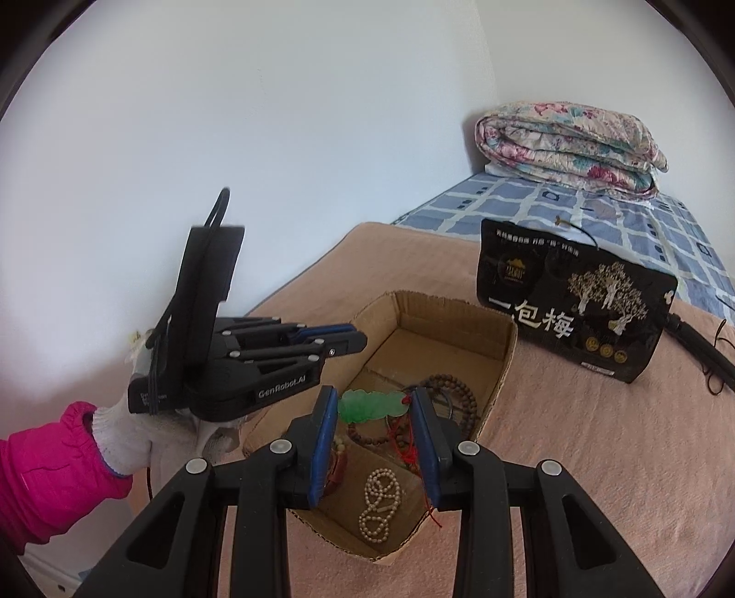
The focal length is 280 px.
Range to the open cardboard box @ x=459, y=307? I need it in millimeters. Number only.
309

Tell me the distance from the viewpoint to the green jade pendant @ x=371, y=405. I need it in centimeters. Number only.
13.2

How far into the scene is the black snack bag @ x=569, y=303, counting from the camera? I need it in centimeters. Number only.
25.1

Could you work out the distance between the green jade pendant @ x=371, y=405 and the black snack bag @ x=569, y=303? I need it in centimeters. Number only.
25.4

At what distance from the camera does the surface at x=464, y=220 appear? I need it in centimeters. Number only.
64.1

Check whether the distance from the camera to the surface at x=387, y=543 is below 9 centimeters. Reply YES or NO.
NO.

